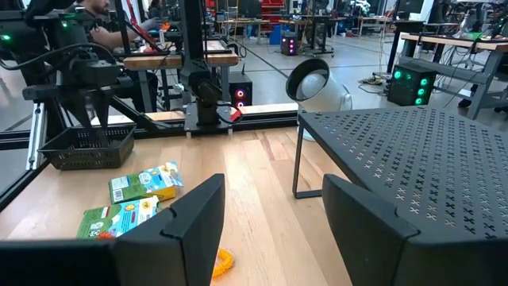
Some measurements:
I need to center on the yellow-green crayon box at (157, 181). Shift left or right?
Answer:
To center on the yellow-green crayon box at (157, 181), the arm must translate left.
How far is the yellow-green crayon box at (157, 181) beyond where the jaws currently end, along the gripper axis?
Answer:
The along-axis distance from the fingertips to the yellow-green crayon box at (157, 181) works out to 29.5 cm.
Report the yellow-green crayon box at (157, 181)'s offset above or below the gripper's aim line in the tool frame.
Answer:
In the gripper frame, the vertical correction needed to align with the yellow-green crayon box at (157, 181) is 16.5 cm down.
